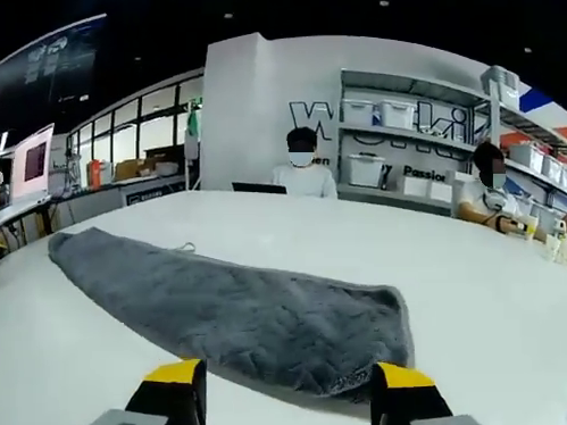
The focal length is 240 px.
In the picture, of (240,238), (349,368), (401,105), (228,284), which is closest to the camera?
(349,368)

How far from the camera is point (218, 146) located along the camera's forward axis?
8.965 feet

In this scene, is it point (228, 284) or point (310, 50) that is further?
point (310, 50)

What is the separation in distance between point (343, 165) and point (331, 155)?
35.4 cm

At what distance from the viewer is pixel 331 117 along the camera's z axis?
95.76 inches

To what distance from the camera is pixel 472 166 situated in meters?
1.88

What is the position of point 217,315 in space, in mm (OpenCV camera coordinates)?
(-67, 101, 217)

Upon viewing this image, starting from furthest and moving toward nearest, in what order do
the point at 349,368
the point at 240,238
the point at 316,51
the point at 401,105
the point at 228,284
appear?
1. the point at 316,51
2. the point at 401,105
3. the point at 240,238
4. the point at 228,284
5. the point at 349,368

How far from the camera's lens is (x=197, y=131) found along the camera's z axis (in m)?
2.47

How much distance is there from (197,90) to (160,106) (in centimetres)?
82.8

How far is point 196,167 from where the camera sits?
2711 mm

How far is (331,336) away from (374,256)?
10.02 inches

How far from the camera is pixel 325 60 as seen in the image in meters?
2.33

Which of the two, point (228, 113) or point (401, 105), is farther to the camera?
point (228, 113)

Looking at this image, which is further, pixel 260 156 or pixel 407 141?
pixel 260 156

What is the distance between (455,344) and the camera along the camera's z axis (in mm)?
174

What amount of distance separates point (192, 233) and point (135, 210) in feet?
1.42

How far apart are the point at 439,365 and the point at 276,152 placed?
2613 millimetres

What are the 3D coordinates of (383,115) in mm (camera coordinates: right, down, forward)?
(805, -833, 1746)

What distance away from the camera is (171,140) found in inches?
141.94

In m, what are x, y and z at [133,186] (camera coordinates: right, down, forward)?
(-1.480, -0.310, 2.039)

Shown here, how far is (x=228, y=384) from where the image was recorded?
5.87 inches

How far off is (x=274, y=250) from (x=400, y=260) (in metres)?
0.23
